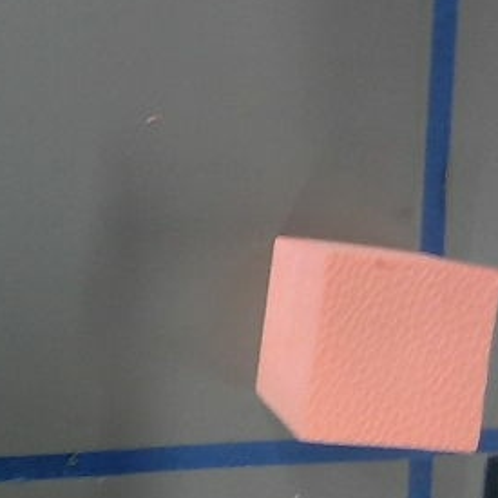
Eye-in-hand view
Edge to edge, how wide is the orange block?
About 3.2 in.
camera to the orange block distance pls
About 10.5 in.
